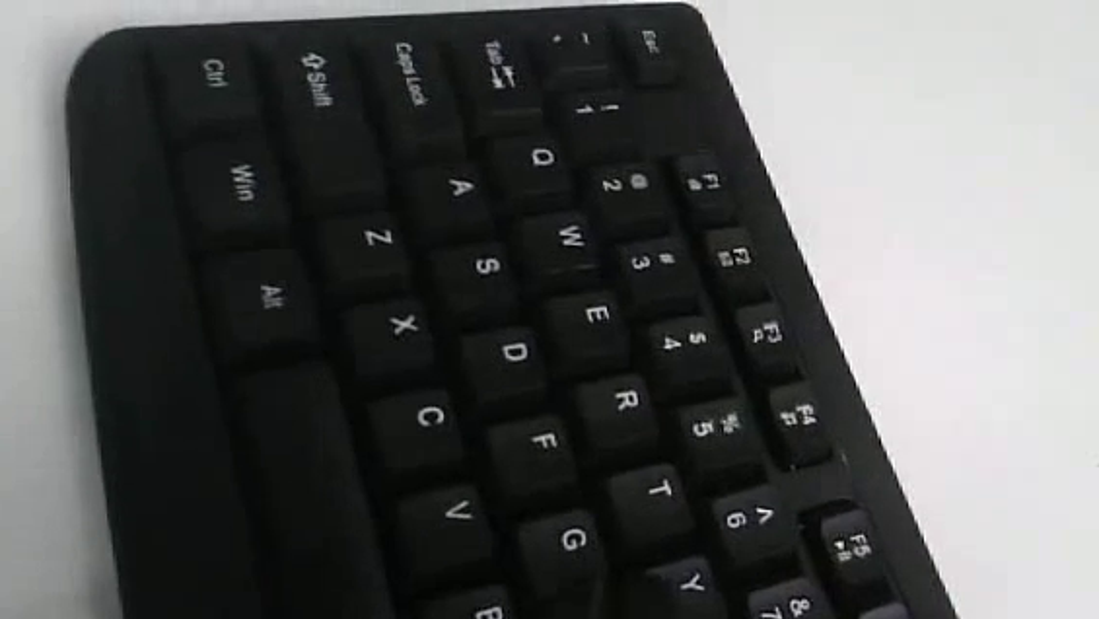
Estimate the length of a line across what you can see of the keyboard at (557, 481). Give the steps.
True size: about 14.9 cm
Opposite edges: (107, 502), (890, 466)
Size in pixels = sqrt((890 - 107)^2 + (502 - 466)^2) = 784 px
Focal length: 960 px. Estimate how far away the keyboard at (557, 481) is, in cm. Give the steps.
Distance from the camera = focal length * true size / size in pixels = 960 * 14.9 / 784 = 18.2 cm
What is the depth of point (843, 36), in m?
0.27
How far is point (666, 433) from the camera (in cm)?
18.9
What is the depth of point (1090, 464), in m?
0.25
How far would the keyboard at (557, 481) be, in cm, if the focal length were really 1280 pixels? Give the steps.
Distance from the camera = focal length * true size / size in pixels = 1280 * 14.9 / 784 = 24.3 cm
